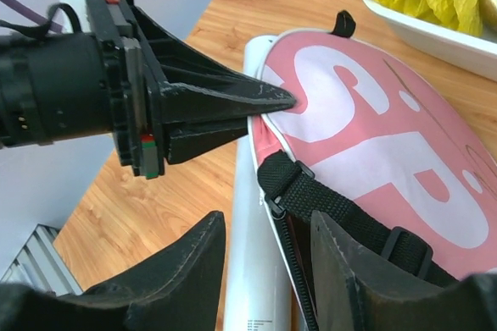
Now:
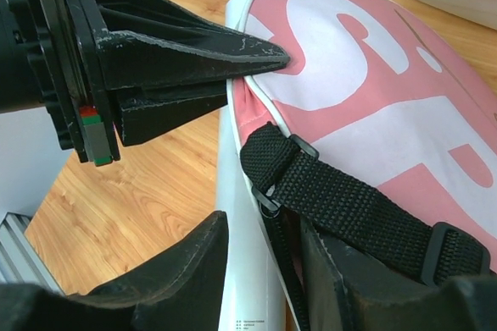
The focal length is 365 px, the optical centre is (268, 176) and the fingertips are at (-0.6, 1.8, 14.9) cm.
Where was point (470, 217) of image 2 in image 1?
[425, 223]
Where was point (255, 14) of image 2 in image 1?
[270, 65]
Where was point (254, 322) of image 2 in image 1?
[263, 322]
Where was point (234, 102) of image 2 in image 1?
[253, 133]
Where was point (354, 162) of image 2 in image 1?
[339, 181]
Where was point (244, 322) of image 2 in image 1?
[255, 322]
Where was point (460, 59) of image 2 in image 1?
[441, 100]
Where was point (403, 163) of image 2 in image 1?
[376, 182]
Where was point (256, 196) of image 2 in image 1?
[268, 202]
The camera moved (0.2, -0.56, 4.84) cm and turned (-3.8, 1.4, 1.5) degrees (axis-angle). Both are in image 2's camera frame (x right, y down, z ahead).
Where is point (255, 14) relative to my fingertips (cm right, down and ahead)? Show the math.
Same point in image 1: (270, 65)
Lens distortion: small
Without the rotation = (270, 65) rotated by (3.8, -1.4, -1.5) degrees = (258, 38)
Parallax in y = 38 - 14 = 24 px
Pixels from centre = 38 - 176 = -138 px
Depth = (focal length · move down - pixels from centre · move ahead) / parallax = (365 · (-0.56) - (-138) · 4.84) / 24 = (-204.4 - (-667.92)) / 24 = 463.52 / 24 = 19.3 cm
Right of the camera = (x - centre x) · depth / focal length = (255 - 268) · 19.3 / 365 = -0.7 cm
Down from the camera = (y - centre y) · depth / focal length = (14 - 176) · 19.3 / 365 = -8.6 cm
Offset = (right, down, depth) - fingertips = (-0.7, -8.6, 19.3) - (-0.6, 1.8, 14.9) = (-0.1, -10.4, 4.4) cm
Between the fingers? no
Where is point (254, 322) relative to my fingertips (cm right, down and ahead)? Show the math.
Same point in image 1: (263, 322)
Lens distortion: small
Without the rotation = (263, 322) rotated by (3.8, -1.4, -1.5) degrees = (258, 295)
Parallax in y = 295 - 322 = -27 px
Pixels from centre = 295 - 176 = 119 px
Depth = (focal length · move down - pixels from centre · move ahead) / parallax = (365 · (-0.56) - 119 · 4.84) / (-27) = (-204.4 - 575.96) / (-27) = -780.36 / (-27) = 28.9 cm
Right of the camera = (x - centre x) · depth / focal length = (254 - 268) · 28.9 / 365 = -1.1 cm
Down from the camera = (y - centre y) · depth / focal length = (322 - 176) · 28.9 / 365 = 11.6 cm
Offset = (right, down, depth) - fingertips = (-1.1, 11.6, 28.9) - (-0.6, 1.8, 14.9) = (-0.5, 9.8, 14.0) cm
Between the fingers? no
